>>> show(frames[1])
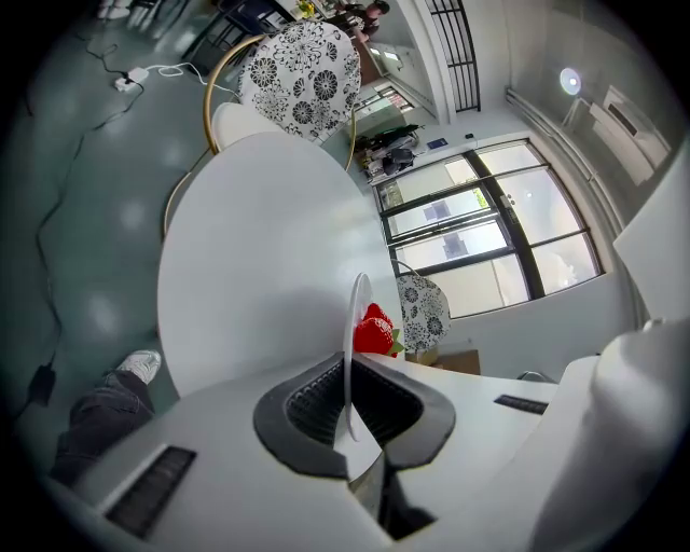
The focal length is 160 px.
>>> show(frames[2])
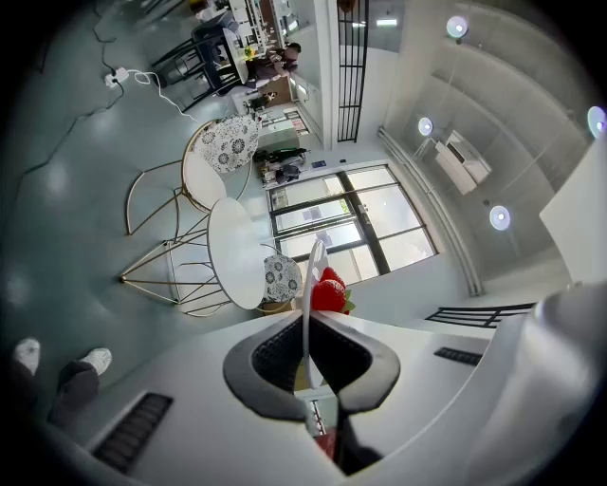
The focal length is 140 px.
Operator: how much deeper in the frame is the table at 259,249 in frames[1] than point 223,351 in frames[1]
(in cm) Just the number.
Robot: 3.3
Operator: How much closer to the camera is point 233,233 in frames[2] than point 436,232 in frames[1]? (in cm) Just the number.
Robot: 224.4
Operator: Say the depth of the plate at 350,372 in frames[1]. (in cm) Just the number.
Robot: 9.5
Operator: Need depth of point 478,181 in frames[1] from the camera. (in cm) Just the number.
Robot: 242.3
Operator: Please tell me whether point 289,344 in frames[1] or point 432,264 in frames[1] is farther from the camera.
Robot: point 432,264 in frames[1]
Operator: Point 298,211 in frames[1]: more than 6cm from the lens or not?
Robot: yes
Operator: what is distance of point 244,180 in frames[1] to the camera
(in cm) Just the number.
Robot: 8.8
